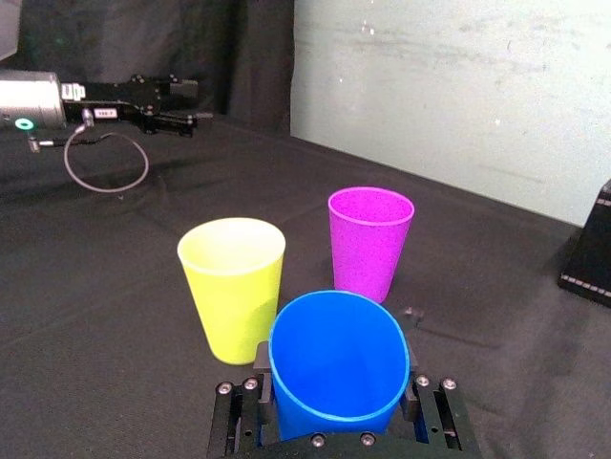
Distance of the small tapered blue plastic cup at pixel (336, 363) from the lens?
Around 18.8 cm
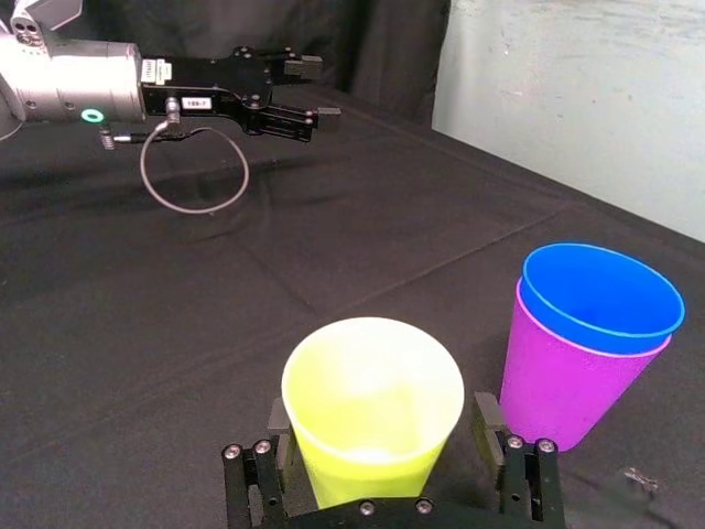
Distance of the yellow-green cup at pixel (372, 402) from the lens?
Around 19.3 cm
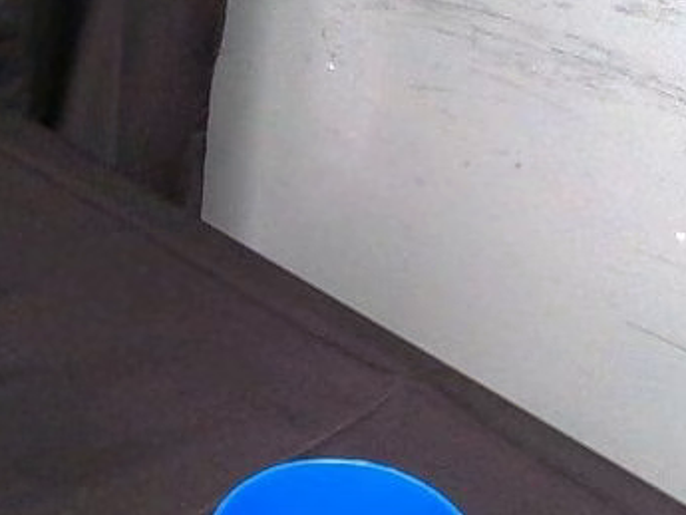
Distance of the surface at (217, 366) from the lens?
Around 46.5 cm
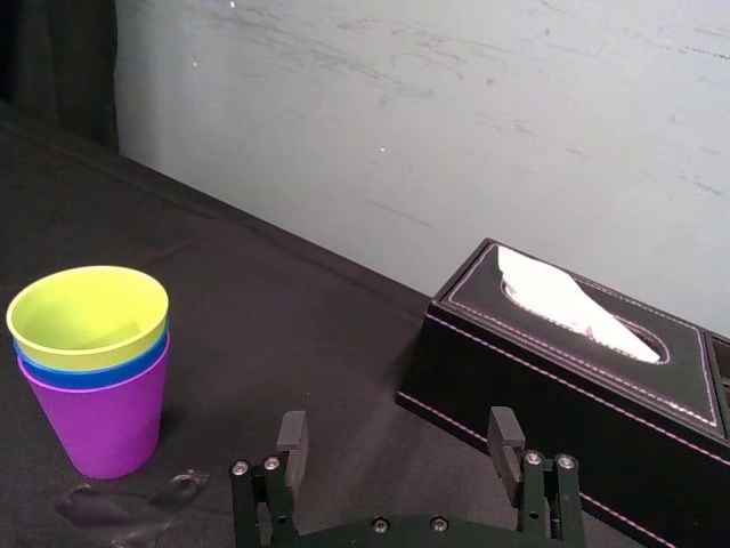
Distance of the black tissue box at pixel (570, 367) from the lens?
Around 25.5 cm
